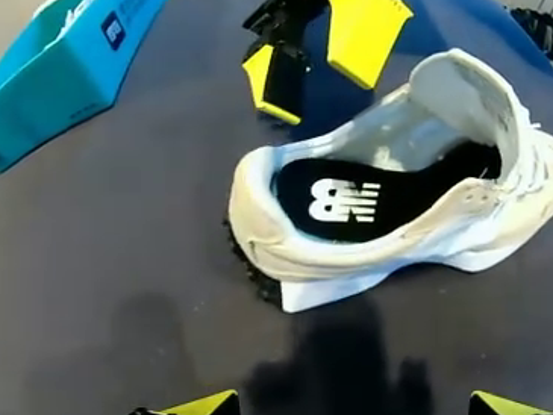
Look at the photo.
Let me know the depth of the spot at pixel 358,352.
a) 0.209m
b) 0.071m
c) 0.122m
a
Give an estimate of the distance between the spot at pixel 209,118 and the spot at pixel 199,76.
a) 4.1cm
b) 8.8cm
b
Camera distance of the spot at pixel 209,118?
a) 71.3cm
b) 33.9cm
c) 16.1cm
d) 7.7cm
b
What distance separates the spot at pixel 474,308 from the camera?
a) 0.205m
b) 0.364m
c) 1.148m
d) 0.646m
a
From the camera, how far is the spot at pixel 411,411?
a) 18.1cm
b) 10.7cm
a
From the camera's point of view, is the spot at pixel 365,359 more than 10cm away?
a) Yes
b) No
a
